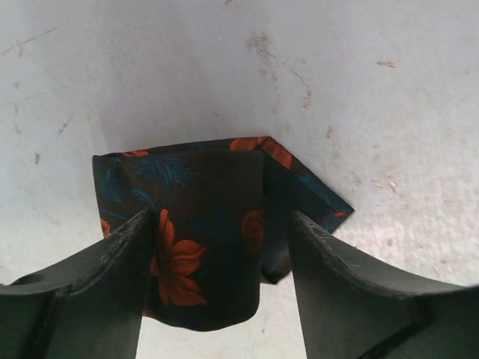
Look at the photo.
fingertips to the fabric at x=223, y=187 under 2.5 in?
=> Yes.
